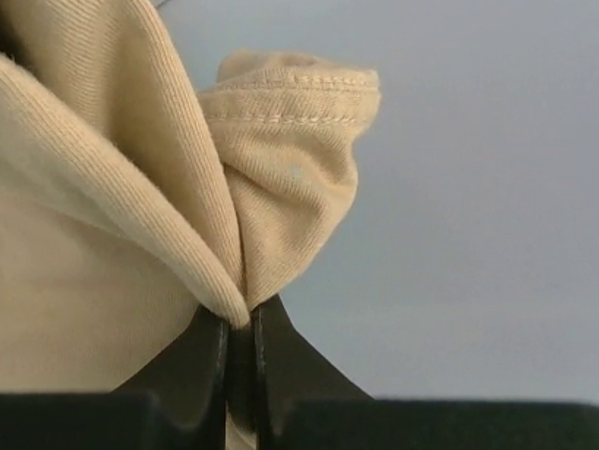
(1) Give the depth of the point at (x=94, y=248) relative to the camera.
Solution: Roughly 5.3in.
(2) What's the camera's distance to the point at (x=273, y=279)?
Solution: Roughly 4.8in.
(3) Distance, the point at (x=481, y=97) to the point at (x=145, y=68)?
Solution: Roughly 8.8in.
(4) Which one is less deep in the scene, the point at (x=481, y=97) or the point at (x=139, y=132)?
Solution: The point at (x=139, y=132).
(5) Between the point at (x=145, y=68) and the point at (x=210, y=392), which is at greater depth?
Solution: The point at (x=145, y=68).
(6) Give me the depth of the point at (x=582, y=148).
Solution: Roughly 10.8in.
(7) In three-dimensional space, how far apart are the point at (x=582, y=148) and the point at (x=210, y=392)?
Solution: Roughly 9.7in.
